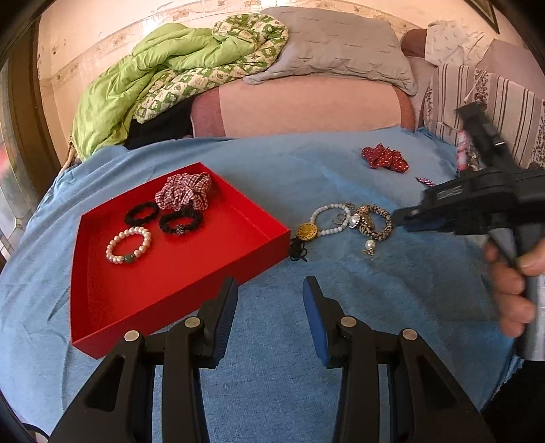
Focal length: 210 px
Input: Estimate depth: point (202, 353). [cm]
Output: 6.3
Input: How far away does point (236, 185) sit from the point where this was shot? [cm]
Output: 33.9
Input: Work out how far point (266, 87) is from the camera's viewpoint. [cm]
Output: 52.6
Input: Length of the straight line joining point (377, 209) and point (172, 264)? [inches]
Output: 10.6
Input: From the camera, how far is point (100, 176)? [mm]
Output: 389
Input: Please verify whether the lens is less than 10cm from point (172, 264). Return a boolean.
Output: false
